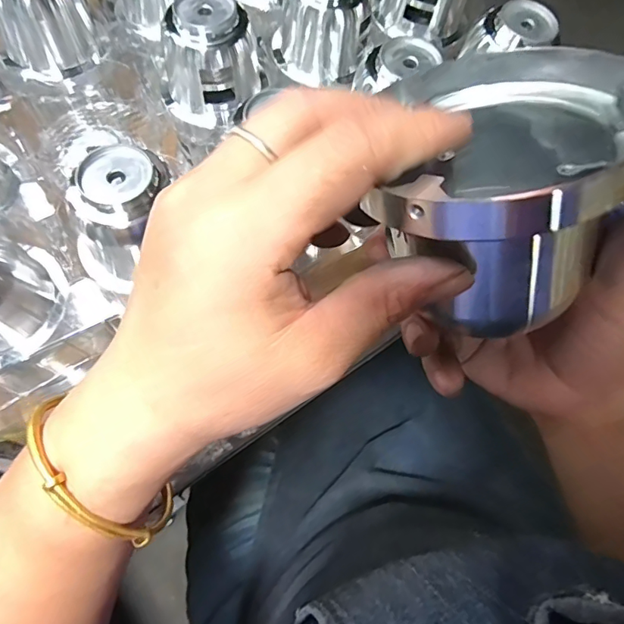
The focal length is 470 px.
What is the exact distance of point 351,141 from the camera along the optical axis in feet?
0.373

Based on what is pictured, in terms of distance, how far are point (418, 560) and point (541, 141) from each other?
0.683 feet

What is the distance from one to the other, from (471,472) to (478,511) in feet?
0.150

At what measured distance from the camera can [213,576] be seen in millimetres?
462

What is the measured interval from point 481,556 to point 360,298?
0.183 m

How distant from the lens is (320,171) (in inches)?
4.44

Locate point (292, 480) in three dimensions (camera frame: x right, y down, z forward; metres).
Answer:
(-0.021, 0.184, 0.518)

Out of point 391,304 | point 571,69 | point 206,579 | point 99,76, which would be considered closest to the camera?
point 391,304

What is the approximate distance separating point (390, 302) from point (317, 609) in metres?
0.159

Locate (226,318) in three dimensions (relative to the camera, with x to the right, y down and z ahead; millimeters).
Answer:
(-22, 2, 120)

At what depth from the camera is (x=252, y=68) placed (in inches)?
14.85

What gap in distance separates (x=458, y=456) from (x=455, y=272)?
0.415 m

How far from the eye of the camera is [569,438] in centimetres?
23.5

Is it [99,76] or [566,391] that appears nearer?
[566,391]

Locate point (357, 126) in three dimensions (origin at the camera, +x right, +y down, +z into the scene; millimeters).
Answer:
(11, -45, 115)

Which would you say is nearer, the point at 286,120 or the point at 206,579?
the point at 286,120

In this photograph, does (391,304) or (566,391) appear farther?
(566,391)

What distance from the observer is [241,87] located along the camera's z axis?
37.7 cm

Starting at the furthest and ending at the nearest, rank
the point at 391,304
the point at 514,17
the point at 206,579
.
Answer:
1. the point at 206,579
2. the point at 514,17
3. the point at 391,304

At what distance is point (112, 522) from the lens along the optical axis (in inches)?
6.10

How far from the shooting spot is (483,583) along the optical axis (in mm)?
226

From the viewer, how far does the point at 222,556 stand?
462 mm
